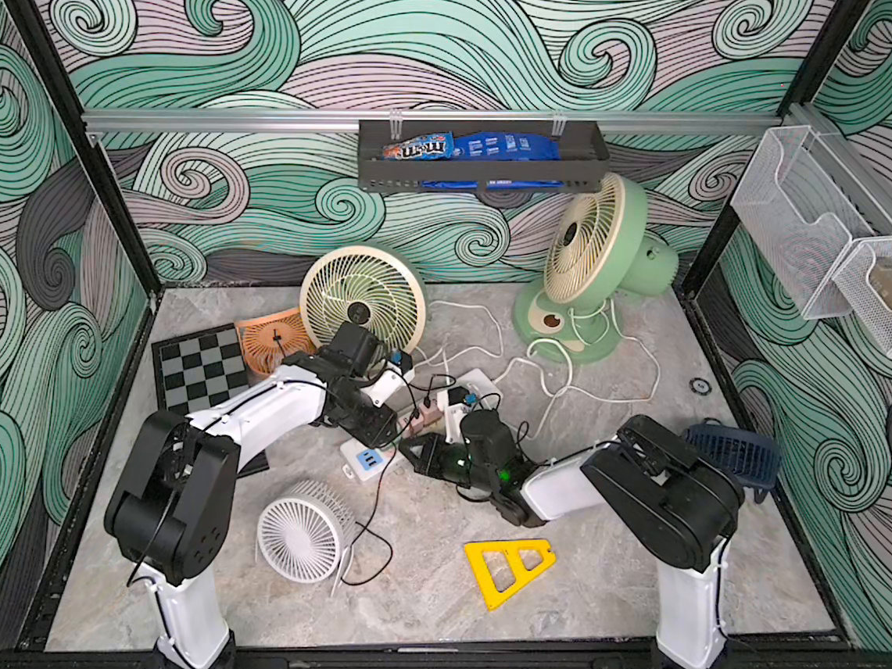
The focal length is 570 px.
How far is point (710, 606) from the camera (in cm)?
57.9
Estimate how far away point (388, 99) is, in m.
0.981
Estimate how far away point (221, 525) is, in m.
0.517
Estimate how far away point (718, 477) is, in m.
0.534
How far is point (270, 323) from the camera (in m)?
1.048
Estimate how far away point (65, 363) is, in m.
0.960
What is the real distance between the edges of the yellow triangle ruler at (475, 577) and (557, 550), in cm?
13.2
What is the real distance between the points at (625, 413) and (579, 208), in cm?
37.7
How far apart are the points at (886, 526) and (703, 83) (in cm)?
71.6
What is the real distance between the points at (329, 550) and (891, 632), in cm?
77.8
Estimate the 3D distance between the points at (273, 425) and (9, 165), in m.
0.605
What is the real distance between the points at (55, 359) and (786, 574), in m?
1.184
